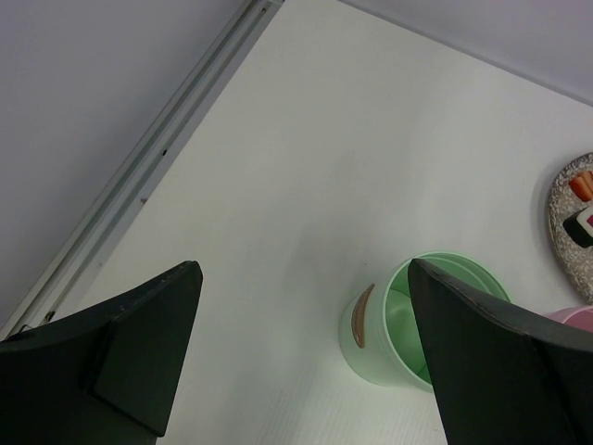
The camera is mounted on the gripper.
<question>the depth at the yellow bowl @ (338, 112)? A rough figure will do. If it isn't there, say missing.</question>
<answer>missing</answer>
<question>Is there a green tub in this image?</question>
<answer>yep</answer>
